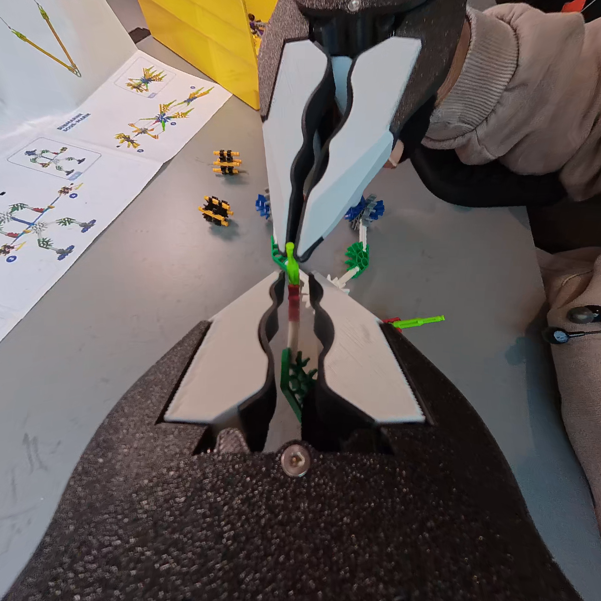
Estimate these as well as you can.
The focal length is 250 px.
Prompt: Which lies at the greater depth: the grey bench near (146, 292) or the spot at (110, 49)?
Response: the spot at (110, 49)

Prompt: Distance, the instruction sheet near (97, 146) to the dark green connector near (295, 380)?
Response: 33.3 cm

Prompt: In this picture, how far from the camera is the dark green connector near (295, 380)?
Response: 13.4 cm

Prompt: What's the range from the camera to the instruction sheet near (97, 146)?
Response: 27.4 cm

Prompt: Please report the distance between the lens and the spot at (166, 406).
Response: 6.6 cm

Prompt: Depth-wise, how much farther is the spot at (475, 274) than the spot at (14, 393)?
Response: 7.8 cm

